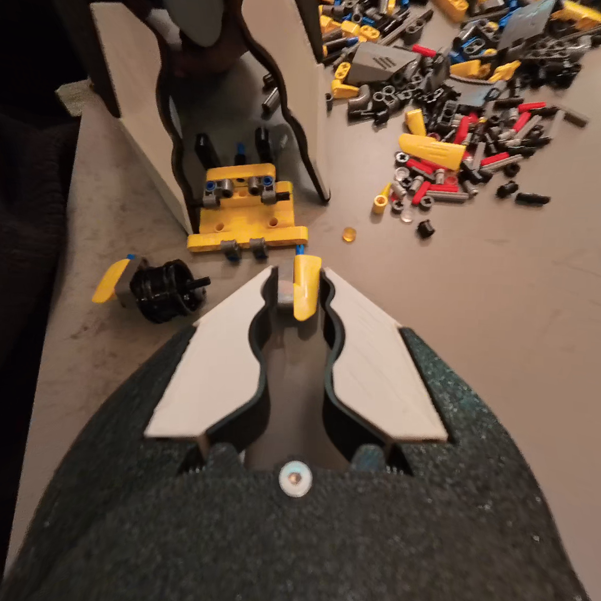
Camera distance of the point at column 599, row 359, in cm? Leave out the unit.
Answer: 14.0
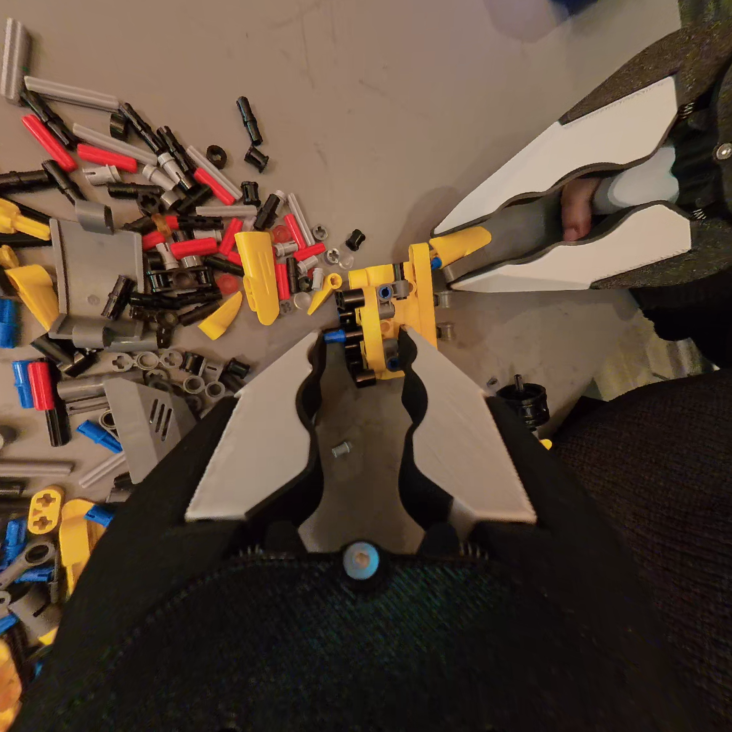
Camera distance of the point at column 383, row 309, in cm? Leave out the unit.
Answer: 14.2
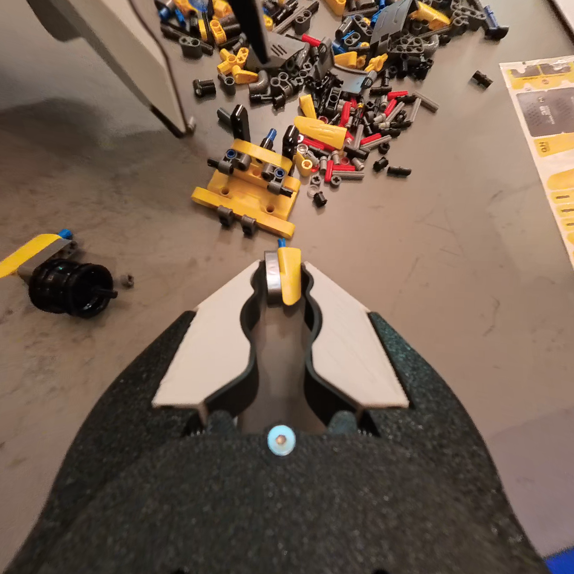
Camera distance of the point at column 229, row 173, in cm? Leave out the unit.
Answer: 14.9
